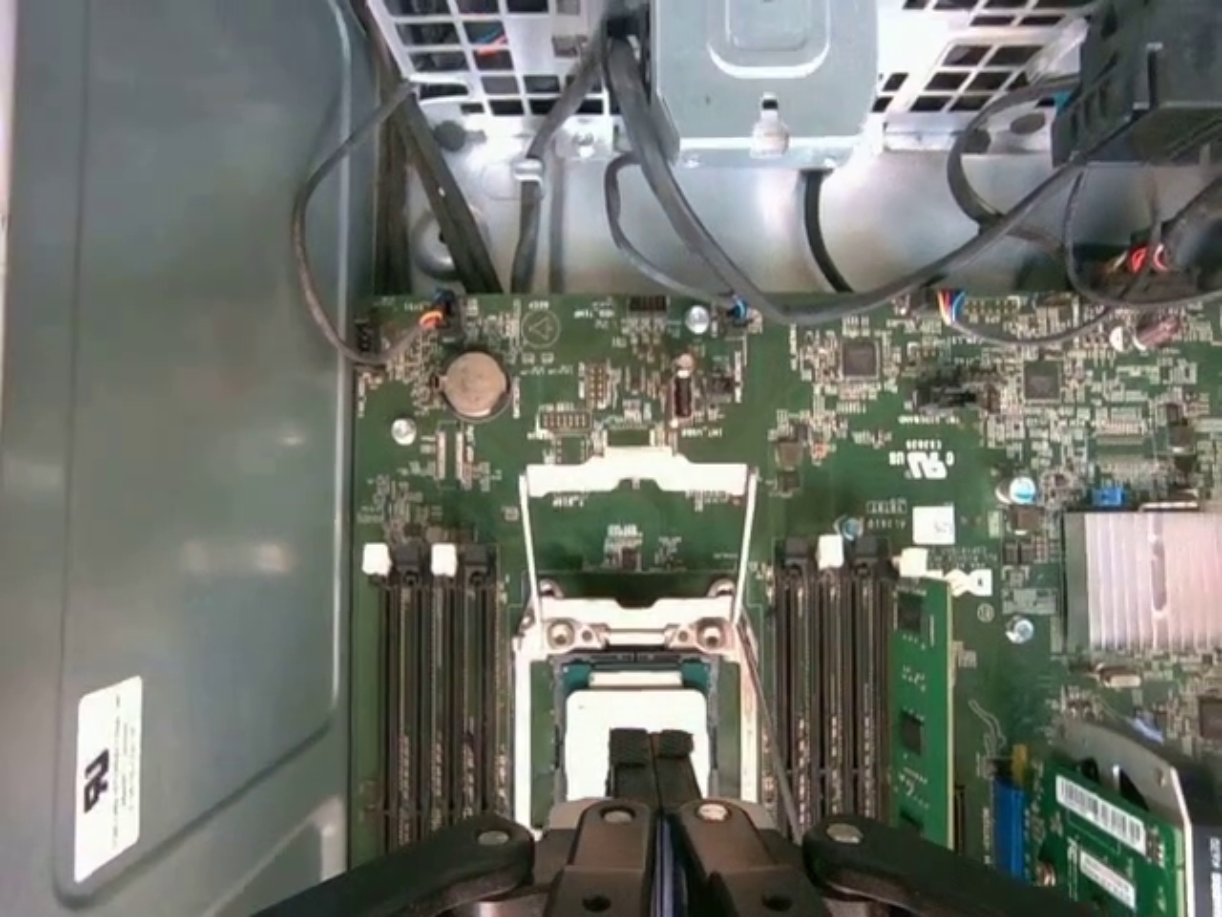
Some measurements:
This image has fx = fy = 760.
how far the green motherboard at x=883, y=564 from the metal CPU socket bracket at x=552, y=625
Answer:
103 mm.
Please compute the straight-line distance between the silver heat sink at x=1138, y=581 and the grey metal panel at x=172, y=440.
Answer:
261 mm.
